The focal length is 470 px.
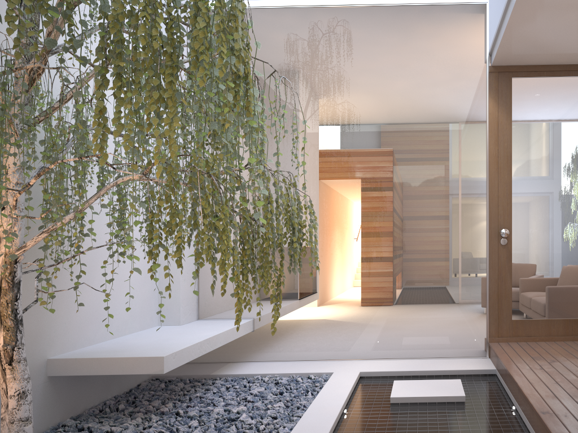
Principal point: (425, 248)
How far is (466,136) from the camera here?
423 centimetres

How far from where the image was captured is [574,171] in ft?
13.9

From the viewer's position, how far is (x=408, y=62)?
423cm

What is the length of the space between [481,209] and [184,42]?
10.1 feet

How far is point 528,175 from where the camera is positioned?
13.9ft

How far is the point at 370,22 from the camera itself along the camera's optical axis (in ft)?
13.9

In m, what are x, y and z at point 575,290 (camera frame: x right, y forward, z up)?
(1.37, 4.23, -0.38)

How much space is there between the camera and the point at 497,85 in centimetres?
422

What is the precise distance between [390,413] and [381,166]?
2.17 m

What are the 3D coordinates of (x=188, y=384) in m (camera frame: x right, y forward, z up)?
(-1.81, 3.72, -1.06)

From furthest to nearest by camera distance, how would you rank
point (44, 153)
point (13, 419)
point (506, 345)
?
point (506, 345), point (13, 419), point (44, 153)

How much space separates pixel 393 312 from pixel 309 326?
762 mm

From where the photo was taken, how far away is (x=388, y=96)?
4.22 meters

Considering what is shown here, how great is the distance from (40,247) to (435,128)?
2.92 metres

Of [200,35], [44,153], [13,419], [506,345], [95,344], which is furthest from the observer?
[506,345]

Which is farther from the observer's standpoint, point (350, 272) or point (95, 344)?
point (350, 272)

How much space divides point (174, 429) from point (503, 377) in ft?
7.12

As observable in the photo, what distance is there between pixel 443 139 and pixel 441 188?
1.44 ft

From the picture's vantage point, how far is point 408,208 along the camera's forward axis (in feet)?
13.9

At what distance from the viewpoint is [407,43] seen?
4.22 m

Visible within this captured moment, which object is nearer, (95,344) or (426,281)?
(95,344)

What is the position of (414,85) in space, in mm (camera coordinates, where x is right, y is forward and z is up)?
(-104, 4225, 1454)
